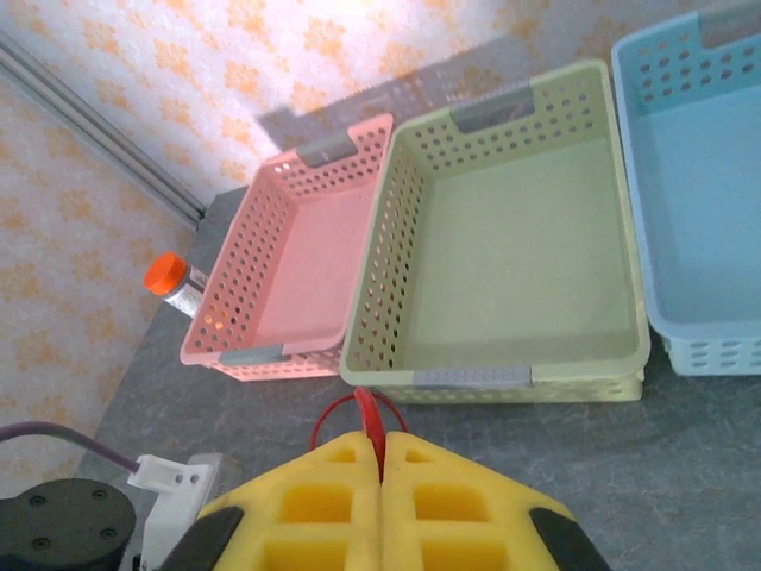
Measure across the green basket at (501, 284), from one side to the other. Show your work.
Physical size ~ 21.4 cm
Opposite edges: (370, 235), (633, 230)
Apparent size = sqrt((633 - 370)**2 + (235 - 230)**2) = 263 px
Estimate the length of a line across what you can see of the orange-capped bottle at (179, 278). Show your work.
Physical size ~ 5.0 cm
Opposite edges: (166, 300), (189, 264)
Apparent size = sqrt((189 - 166)**2 + (300 - 264)**2) = 43 px
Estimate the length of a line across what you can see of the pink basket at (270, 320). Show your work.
Physical size ~ 29.3 cm
Opposite edges: (255, 379), (307, 145)
Apparent size = sqrt((307 - 255)**2 + (379 - 145)**2) = 240 px
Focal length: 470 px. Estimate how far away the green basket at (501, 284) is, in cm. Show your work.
Depth = focal length * physical size / apparent size = 470 * 21.4 / 263 = 38.2 cm
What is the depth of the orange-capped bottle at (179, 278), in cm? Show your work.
Depth = focal length * physical size / apparent size = 470 * 5.0 / 43 = 54.7 cm
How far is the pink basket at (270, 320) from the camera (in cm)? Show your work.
Depth = focal length * physical size / apparent size = 470 * 29.3 / 240 = 57.4 cm
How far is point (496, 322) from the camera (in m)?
0.401
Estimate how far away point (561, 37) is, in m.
0.487
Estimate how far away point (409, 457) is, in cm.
8.1
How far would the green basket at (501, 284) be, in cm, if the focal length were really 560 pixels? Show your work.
Depth = focal length * physical size / apparent size = 560 * 21.4 / 263 = 45.6 cm
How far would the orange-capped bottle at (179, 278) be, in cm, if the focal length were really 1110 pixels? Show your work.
Depth = focal length * physical size / apparent size = 1110 * 5.0 / 43 = 129.1 cm
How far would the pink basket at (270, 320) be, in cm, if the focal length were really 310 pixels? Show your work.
Depth = focal length * physical size / apparent size = 310 * 29.3 / 240 = 37.8 cm
